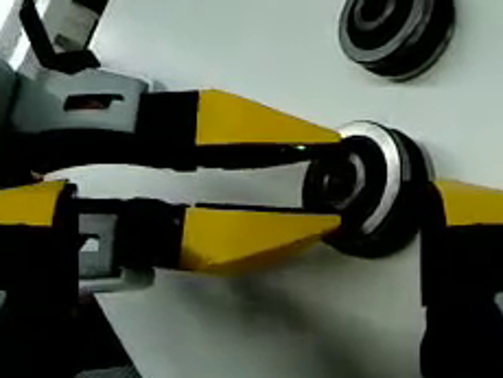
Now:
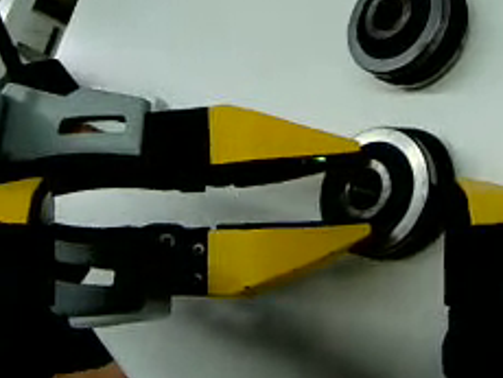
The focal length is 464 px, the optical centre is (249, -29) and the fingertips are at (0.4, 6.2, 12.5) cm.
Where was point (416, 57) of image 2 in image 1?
[396, 49]
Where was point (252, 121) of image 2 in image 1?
[239, 106]
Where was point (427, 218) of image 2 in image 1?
[399, 215]
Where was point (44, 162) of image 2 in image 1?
[48, 136]
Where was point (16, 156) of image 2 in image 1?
[23, 129]
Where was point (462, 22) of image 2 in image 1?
[447, 16]
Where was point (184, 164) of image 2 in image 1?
[173, 143]
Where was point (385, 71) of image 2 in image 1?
[370, 61]
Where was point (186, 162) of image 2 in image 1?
[175, 141]
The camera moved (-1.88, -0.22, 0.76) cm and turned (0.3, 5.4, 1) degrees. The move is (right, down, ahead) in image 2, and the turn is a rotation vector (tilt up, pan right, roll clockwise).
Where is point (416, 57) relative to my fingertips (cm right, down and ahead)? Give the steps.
Match in image 1: (396, 49)
Lens distortion: noticeable, but triangulation still works here
Corrected for the turn = (396, 49) rotated by (-0.3, -5.4, -1) degrees = (351, 47)
Shift in x = 351 - 416 = -65 px
Pixels from centre = 351 - 249 = 102 px
Depth = (focal length × move right - pixels from centre × move ahead) / shift = (464 × (-1.88) - 102 × 0.76) / (-65) = (-872.32 - 77.52) / (-65) = -949.84 / (-65) = 14.6 cm
Right of the camera ≈ 5.6 cm
Down from the camera ≈ 2.9 cm
Offset = (right, down, depth) - fingertips = (5.6, 2.9, 14.6) - (0.4, 6.2, 12.5) = (5.2, -3.3, 2.1) cm
Would the fingertips close on that exact spot? no
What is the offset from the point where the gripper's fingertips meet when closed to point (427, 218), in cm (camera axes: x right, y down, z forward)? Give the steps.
Match in image 1: (399, 215)
Lens distortion: too large to triangulate
Estimated depth ≈ 11.1 cm
Right of the camera ≈ 5.0 cm
Down from the camera ≈ 7.0 cm
Offset = (right, down, depth) - fingertips = (5.0, 7.0, 11.1) - (0.4, 6.2, 12.5) = (4.6, 0.8, -1.4) cm
Would the fingertips close on that exact spot? maybe
